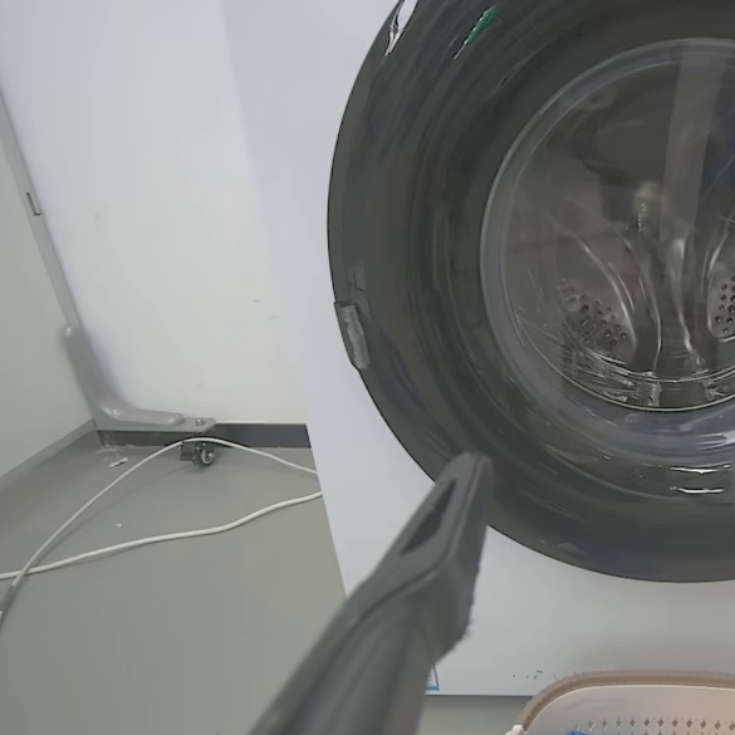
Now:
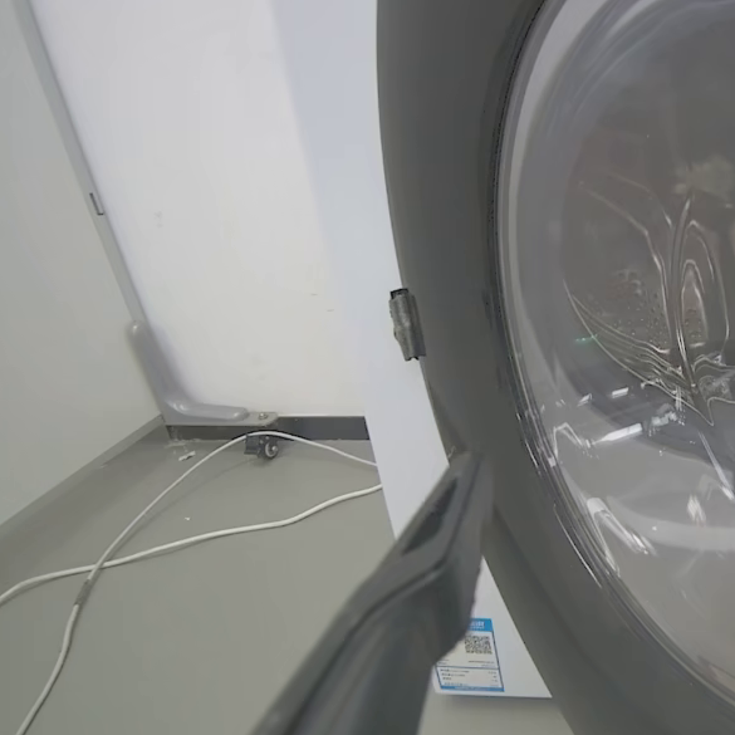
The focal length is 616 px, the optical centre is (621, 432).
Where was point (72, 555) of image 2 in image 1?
out of view
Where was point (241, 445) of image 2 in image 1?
[177, 451]
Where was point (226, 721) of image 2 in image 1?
[157, 725]
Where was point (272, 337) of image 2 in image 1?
[212, 343]
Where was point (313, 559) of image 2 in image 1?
[249, 566]
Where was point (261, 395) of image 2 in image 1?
[199, 401]
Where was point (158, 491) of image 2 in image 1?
[88, 497]
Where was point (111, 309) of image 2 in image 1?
[44, 311]
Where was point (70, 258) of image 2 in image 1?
[4, 257]
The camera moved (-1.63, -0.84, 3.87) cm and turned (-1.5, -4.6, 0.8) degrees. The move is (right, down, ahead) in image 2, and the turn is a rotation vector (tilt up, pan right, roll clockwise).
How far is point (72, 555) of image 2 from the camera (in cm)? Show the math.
Same point in image 1: out of view, so can't triangulate
Depth ≈ 92.9 cm
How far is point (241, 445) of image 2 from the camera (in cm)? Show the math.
Same point in image 1: (177, 451)
Lens distortion: too large to triangulate
Depth ≈ 118.9 cm
